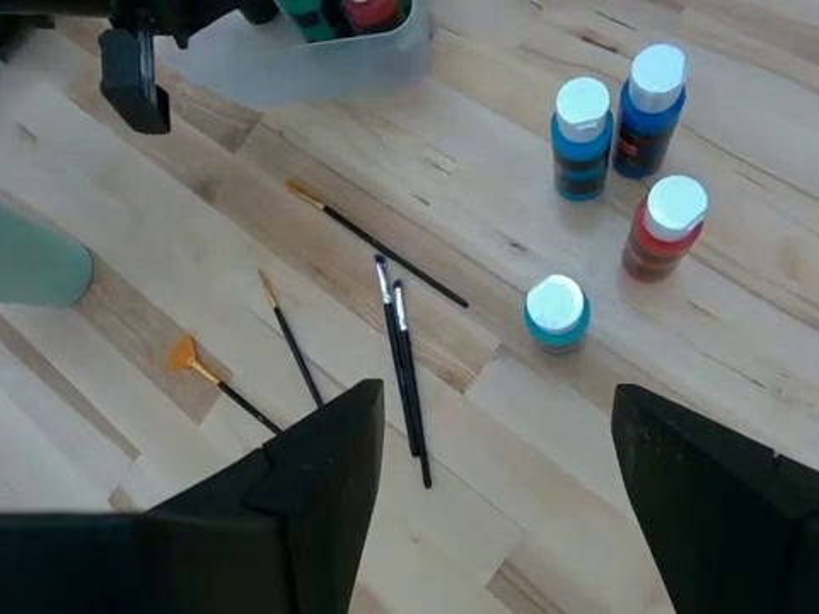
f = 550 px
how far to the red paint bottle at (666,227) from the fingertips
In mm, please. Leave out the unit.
186

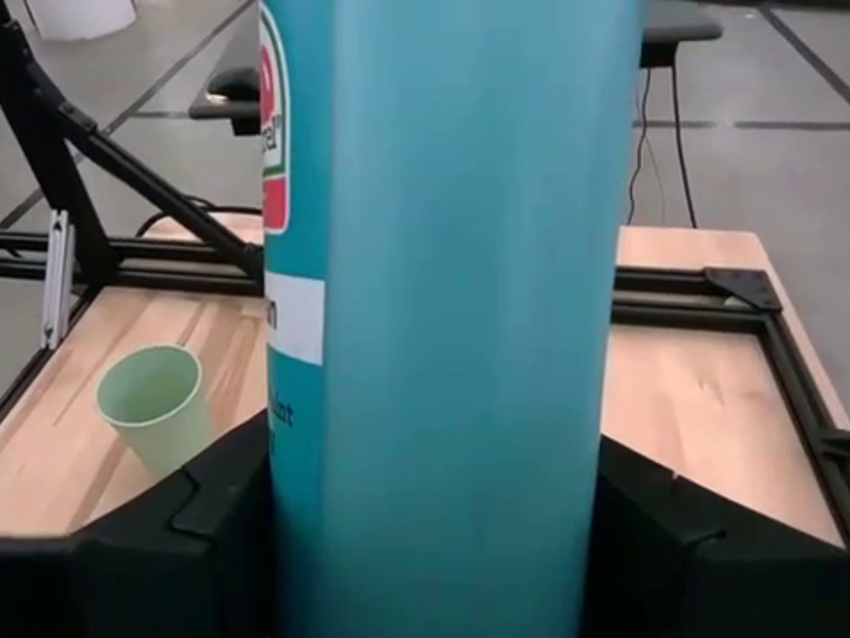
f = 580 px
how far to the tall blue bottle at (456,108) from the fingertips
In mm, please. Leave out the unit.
65

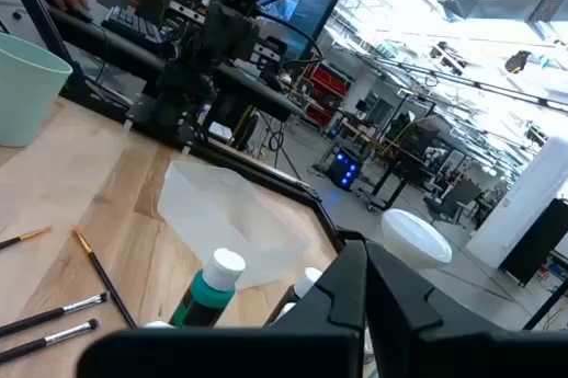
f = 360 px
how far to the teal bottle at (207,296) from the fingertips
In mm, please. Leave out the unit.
196

